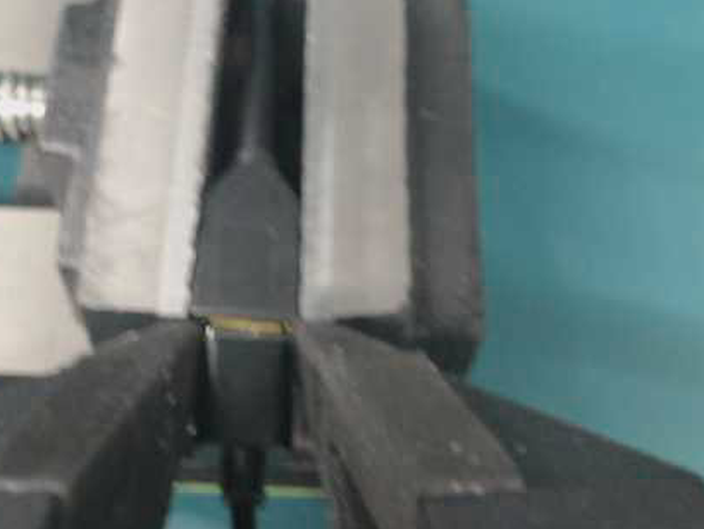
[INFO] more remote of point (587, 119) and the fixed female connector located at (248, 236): point (587, 119)
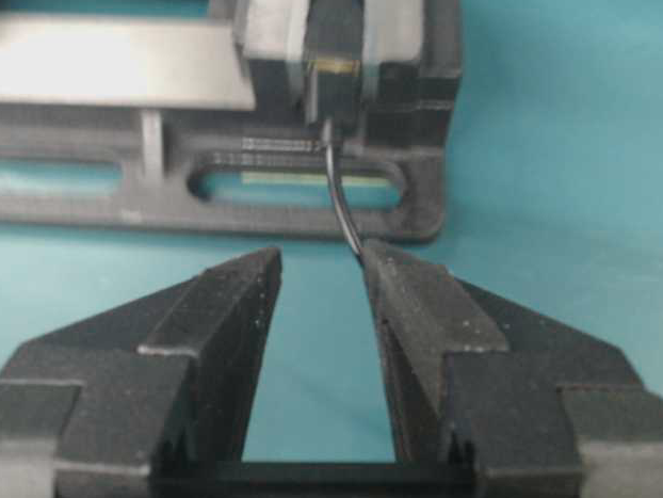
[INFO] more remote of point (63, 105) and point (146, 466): point (63, 105)
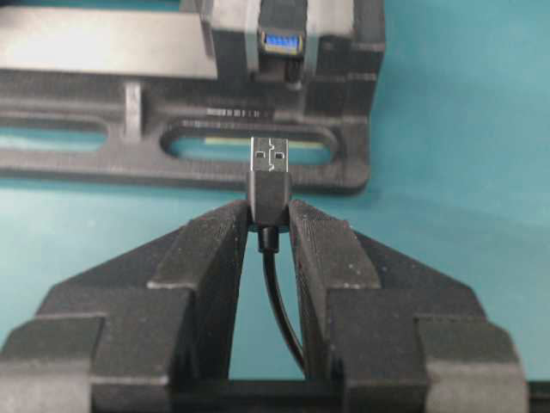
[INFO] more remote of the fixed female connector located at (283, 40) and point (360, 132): point (360, 132)
